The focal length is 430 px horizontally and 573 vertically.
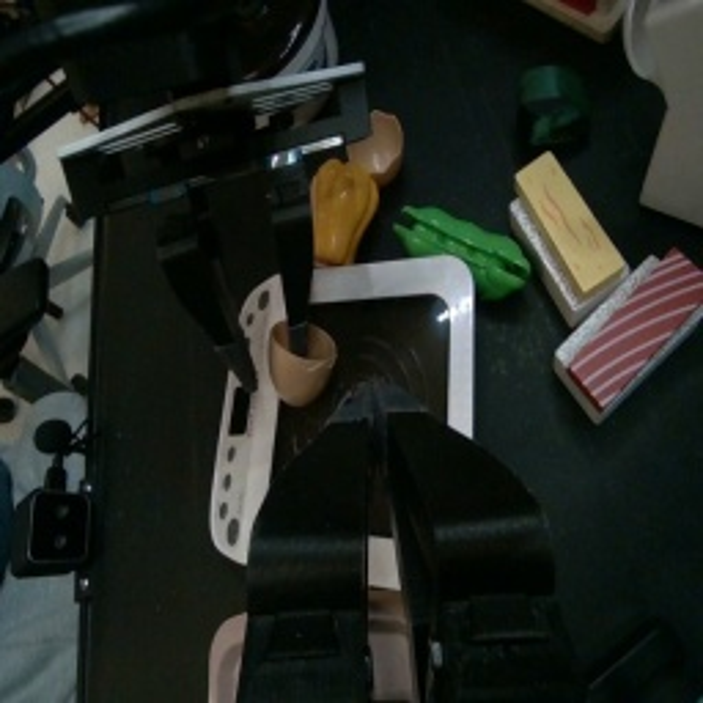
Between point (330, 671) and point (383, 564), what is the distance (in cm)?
19.7

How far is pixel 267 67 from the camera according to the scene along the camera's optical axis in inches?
13.22

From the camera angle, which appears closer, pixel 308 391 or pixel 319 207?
pixel 308 391

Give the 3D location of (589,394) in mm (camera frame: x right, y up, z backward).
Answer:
(132, -14, -239)

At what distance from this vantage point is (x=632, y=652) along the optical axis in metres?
0.217

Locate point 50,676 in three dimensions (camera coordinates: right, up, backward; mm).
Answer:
(-357, -281, -509)

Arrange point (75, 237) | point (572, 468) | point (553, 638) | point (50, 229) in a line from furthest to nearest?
point (75, 237)
point (50, 229)
point (572, 468)
point (553, 638)

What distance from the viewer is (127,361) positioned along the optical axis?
0.418 metres

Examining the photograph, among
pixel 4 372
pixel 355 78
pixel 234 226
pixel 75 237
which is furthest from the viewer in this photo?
pixel 75 237

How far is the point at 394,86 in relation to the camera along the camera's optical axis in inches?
14.74

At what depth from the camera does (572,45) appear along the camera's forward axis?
32.3 centimetres

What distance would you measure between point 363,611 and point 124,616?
0.351 m

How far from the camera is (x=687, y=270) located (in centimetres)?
23.8

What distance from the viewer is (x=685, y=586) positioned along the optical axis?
226 mm

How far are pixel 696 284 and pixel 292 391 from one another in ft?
0.774

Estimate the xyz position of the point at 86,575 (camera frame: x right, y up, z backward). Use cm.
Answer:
(-23.0, -13.9, -37.1)

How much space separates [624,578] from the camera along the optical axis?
235 millimetres

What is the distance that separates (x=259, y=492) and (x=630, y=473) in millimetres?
231

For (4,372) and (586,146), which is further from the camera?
(4,372)

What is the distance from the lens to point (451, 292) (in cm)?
28.3

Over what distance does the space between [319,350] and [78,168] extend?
15.0 centimetres

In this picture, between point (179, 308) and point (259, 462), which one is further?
point (179, 308)

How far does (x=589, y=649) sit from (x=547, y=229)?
182 mm
